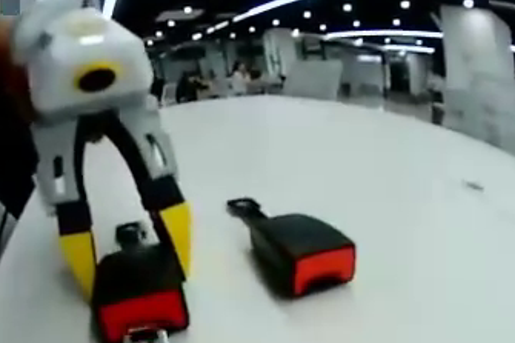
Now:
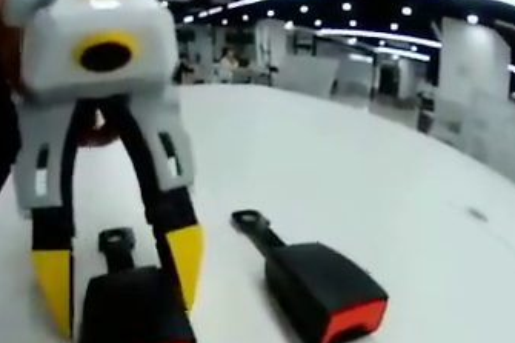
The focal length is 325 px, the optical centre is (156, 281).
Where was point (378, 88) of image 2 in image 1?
[390, 86]
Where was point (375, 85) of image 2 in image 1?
[387, 84]
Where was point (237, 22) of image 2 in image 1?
[245, 34]
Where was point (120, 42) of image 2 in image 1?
[106, 67]
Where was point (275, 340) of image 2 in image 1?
[258, 293]
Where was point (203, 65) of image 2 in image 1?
[217, 80]
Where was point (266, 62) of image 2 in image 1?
[277, 71]
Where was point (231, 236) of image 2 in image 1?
[225, 219]
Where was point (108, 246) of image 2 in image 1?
[123, 234]
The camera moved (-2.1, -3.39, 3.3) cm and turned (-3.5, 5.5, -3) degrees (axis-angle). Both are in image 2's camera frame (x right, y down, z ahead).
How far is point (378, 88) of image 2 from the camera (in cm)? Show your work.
Same point in image 1: (390, 86)
Lens distortion: too large to triangulate
Estimated depth ≈ 355.8 cm
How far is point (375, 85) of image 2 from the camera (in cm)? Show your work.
Same point in image 1: (387, 84)
Lens distortion: too large to triangulate
Estimated depth ≈ 356.4 cm
